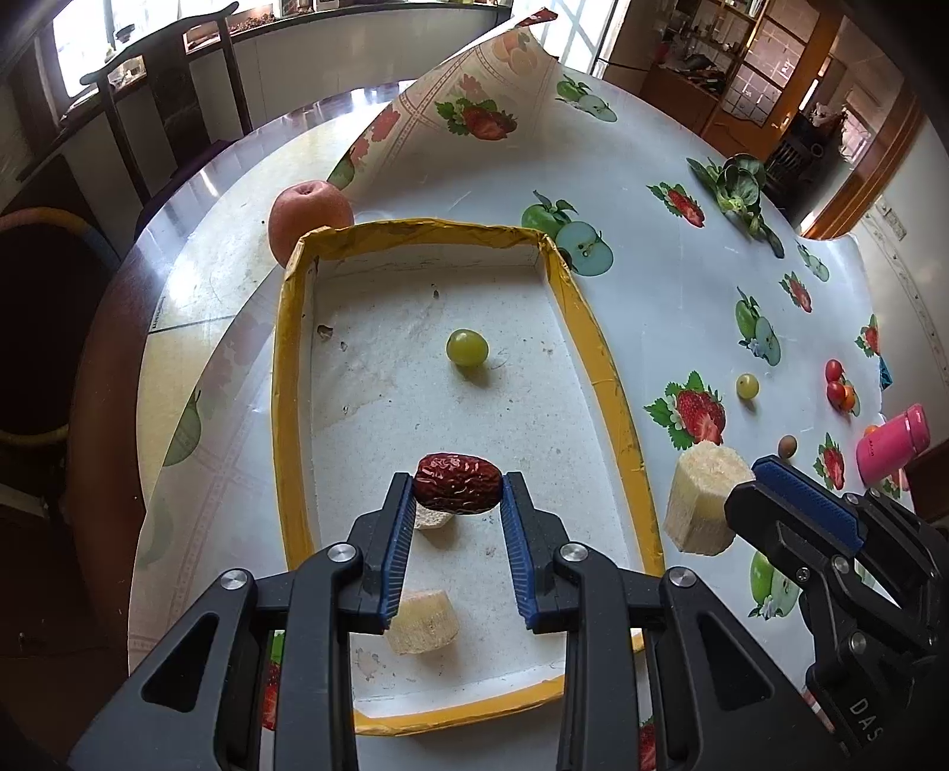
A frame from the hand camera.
Q: In Hebrew reading order, which of the wrinkled red date or the apple would be read last?
Options: the apple | the wrinkled red date
A: the apple
Q: Suppose a leash fixed at the camera lets a toy go as far as the pale chunk at most. Could the toy get to the green grape @ (x=748, y=386)?
Options: no | yes
A: no
Q: Would cropping away the left half of the photo leave the apple in it?
Options: yes | no
A: no
Q: On the horizontal interval spanning the centers of the green grape @ (x=748, y=386) and the wrinkled red date, which end, left or right, is the wrinkled red date at?
Options: left | right
A: left
Q: Suppose the arm on whichever side of the frame is closer handles the green grape @ (x=748, y=386). Is that the right-side arm?
Options: no | yes
A: yes
Q: In a depth map from this camera where larger values mean farther, would the pale chunk have a smaller value than the apple?
Options: no | yes
A: yes
